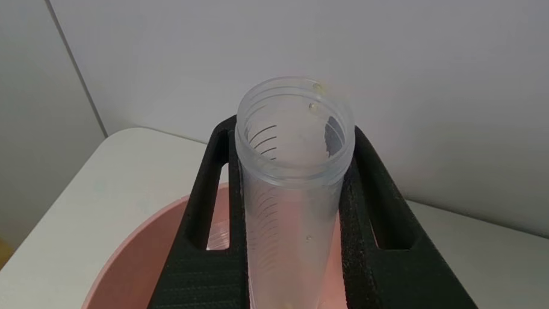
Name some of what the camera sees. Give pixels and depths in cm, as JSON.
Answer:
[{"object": "held tube", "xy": [292, 195], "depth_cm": 10.4}]

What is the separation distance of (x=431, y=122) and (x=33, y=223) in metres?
0.655

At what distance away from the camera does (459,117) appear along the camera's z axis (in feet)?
0.727

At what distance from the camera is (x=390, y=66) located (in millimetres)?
208

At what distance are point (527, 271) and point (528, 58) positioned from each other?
5.79 inches

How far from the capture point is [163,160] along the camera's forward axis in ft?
0.994

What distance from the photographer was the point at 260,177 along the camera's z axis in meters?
0.103

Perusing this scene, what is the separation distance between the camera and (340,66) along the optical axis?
217mm

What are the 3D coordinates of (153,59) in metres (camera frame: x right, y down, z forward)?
(-0.080, -0.063, 0.252)

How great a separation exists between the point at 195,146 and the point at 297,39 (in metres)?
0.139

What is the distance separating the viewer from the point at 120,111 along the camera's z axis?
0.308m

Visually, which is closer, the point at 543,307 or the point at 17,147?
the point at 543,307

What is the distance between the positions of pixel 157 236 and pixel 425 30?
0.533 ft

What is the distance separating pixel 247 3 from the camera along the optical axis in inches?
7.92

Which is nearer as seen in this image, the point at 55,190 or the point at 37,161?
the point at 37,161

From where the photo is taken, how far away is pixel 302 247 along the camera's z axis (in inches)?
4.82

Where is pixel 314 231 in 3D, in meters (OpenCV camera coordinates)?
(0.012, 0.023, 0.118)

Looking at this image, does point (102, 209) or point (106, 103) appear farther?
point (106, 103)
